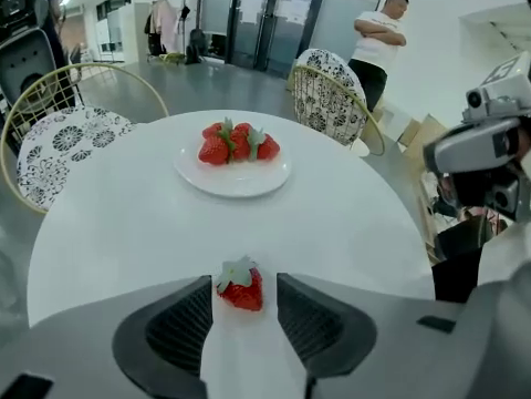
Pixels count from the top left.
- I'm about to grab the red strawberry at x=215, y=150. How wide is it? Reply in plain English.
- The breadth of the red strawberry at x=215, y=150 is about 3.2 centimetres.
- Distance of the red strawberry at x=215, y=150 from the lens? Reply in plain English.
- From the lens, the red strawberry at x=215, y=150 is about 18.4 centimetres away.
